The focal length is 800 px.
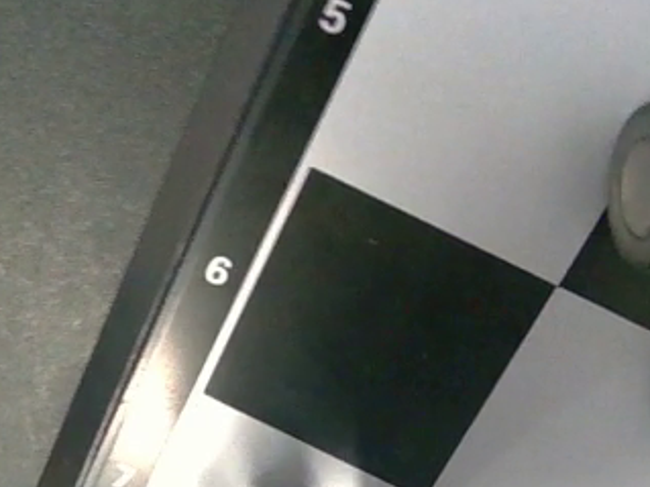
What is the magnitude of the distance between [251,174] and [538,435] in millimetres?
47

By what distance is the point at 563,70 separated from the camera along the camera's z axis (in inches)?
3.56

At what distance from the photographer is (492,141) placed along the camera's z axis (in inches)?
3.63

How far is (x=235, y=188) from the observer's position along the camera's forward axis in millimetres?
95

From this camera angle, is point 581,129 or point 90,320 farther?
point 90,320

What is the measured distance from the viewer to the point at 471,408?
0.322 feet

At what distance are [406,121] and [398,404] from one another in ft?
0.111

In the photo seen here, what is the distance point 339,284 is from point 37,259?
4.6 centimetres

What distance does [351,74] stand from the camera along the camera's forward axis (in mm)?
92

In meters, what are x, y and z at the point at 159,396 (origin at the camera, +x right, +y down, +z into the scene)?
(-0.021, 0.020, 0.100)

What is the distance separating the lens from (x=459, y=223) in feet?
0.309

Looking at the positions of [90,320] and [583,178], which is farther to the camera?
[90,320]

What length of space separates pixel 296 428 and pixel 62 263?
41 millimetres

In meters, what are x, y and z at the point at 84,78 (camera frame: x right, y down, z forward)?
(-0.032, -0.022, 0.107)

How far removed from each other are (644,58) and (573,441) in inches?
1.74

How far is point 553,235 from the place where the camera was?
0.094m

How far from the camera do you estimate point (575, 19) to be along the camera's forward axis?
0.090 meters

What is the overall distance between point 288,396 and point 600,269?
3.9 cm

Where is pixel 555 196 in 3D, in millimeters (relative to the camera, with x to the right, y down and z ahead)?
(25, -5, 93)

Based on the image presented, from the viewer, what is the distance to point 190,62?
0.106 metres
